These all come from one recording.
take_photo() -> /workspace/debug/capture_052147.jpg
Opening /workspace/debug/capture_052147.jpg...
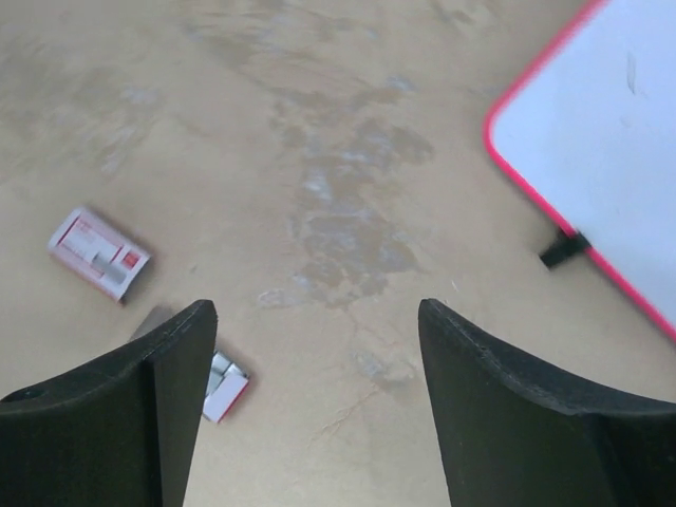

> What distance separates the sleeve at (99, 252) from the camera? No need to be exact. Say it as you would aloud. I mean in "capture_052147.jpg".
thirty-two centimetres
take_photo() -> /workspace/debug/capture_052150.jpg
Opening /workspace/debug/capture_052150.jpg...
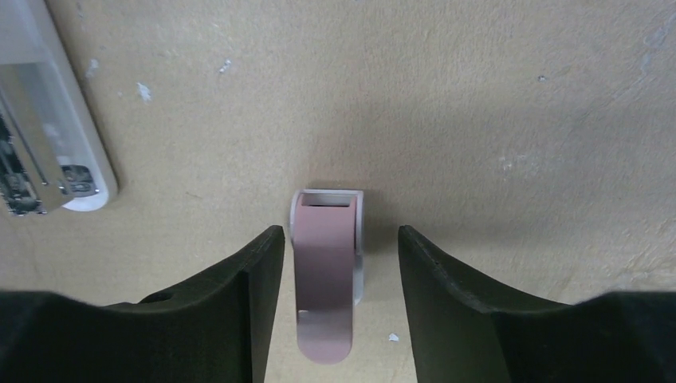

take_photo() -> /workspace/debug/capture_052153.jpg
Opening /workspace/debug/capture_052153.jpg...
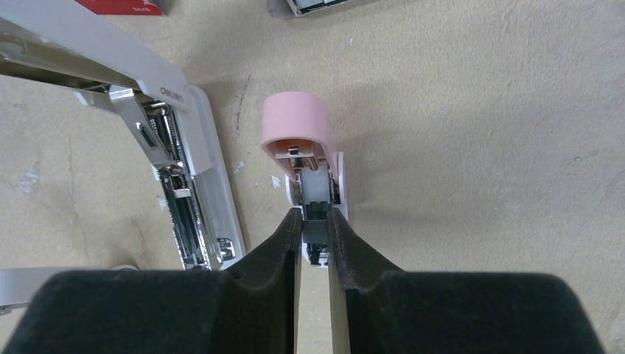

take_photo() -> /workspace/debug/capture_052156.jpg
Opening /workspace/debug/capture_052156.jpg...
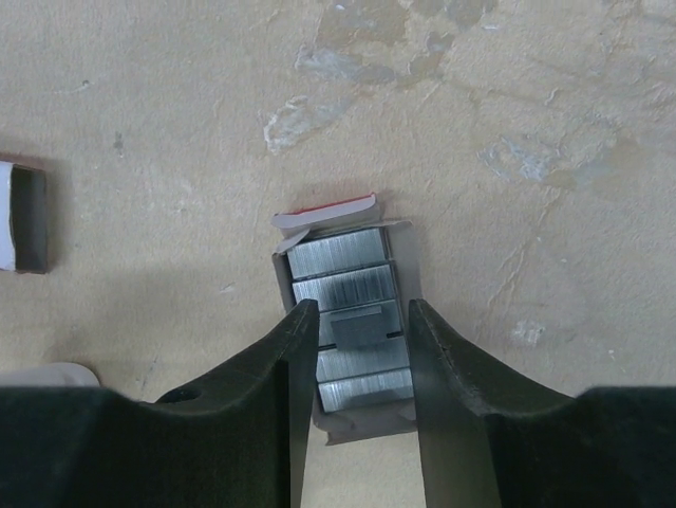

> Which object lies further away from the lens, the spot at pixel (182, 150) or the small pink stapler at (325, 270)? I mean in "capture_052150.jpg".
the spot at pixel (182, 150)
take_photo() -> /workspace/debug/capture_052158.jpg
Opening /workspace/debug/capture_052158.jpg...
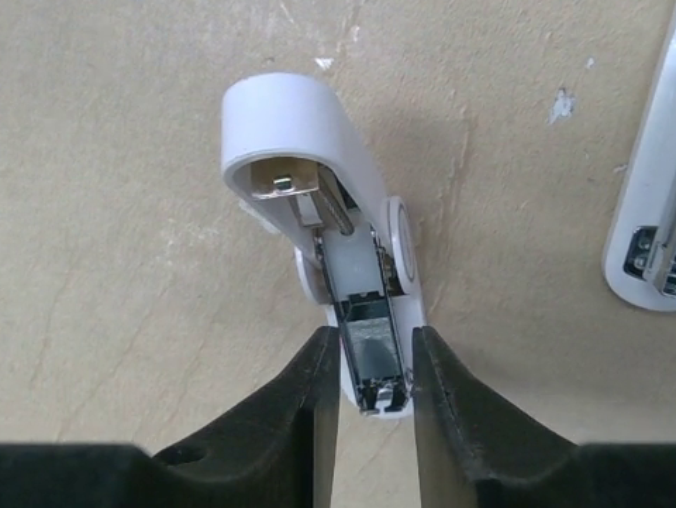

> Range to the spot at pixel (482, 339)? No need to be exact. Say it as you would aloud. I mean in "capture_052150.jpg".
six centimetres
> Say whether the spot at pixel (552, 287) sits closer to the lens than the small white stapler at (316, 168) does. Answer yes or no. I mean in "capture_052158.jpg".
no
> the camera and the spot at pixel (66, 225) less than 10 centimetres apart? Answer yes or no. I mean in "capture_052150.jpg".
no
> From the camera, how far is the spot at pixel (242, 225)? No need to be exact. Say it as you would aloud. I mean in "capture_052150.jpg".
sixteen centimetres
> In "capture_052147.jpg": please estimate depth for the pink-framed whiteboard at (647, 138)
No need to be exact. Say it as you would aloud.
twenty-six centimetres
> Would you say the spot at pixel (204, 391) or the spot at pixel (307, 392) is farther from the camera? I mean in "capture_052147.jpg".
the spot at pixel (307, 392)
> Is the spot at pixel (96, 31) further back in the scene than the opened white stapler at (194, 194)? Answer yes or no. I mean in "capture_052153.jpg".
no
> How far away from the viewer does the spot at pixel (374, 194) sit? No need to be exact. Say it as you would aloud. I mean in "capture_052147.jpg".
thirty-four centimetres
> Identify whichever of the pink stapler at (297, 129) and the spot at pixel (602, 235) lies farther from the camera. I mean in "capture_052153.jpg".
the spot at pixel (602, 235)
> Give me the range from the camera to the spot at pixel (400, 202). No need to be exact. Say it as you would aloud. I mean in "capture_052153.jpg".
seventeen centimetres
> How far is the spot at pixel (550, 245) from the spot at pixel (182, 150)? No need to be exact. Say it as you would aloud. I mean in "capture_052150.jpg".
seventeen centimetres
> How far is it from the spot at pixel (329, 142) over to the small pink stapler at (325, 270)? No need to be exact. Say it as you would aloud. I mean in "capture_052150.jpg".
five centimetres
